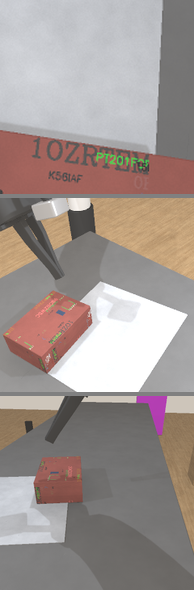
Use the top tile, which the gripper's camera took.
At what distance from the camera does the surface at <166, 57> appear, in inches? 11.3 in, roughly.
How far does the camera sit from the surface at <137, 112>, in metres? It's 0.268 m away.
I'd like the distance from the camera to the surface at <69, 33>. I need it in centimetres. Looks like 26.5 cm.
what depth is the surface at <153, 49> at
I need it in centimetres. Estimated at 28.3 cm.
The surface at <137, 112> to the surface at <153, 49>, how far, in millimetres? It's about 48 mm.
